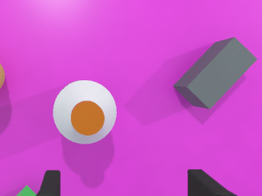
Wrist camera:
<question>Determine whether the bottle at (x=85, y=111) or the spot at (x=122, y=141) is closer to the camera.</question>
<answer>the bottle at (x=85, y=111)</answer>
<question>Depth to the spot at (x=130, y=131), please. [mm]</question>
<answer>412 mm</answer>
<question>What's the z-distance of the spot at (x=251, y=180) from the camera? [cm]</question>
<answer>45.8 cm</answer>
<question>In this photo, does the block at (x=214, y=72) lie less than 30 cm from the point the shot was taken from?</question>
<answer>no</answer>
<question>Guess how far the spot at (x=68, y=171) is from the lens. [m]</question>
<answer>0.396 m</answer>
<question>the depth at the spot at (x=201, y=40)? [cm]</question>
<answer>42.8 cm</answer>
